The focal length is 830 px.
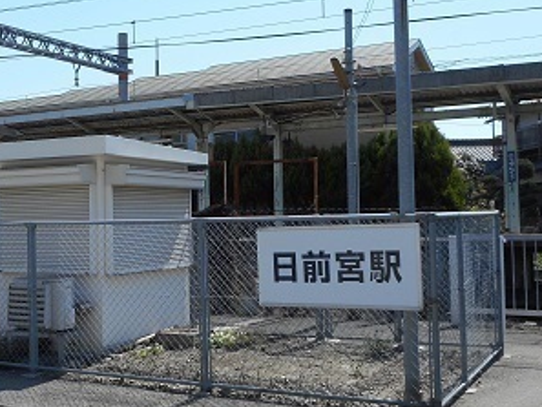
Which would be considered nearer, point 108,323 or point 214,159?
point 108,323

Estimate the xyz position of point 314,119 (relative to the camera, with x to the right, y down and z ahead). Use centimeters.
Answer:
(103, -201, 2014)

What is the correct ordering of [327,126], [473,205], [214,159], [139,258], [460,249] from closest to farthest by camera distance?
[460,249], [139,258], [327,126], [214,159], [473,205]

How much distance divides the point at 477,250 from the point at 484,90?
26.9ft

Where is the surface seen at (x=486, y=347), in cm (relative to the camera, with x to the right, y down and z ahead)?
(248, 167, 998)

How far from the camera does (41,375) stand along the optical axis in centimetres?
915

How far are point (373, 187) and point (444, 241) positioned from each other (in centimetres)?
1518

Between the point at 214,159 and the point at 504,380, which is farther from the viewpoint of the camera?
the point at 214,159

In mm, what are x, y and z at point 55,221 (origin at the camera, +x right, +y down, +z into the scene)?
(-2605, 221, 9917)

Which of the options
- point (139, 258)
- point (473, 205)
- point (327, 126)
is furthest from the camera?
point (473, 205)

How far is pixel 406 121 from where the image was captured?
26.8 feet

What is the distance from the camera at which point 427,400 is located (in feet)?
24.7

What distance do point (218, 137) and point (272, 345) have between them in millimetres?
18814

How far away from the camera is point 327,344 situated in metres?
10.7

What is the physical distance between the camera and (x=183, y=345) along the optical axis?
10.6m

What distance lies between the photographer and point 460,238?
28.1 ft

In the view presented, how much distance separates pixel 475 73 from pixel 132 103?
833 centimetres

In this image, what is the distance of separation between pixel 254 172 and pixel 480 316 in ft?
49.3

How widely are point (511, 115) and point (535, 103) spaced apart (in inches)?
36.8

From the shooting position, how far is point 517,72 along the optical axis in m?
16.2

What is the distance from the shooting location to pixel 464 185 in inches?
986

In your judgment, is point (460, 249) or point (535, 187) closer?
point (460, 249)

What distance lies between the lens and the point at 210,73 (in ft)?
108
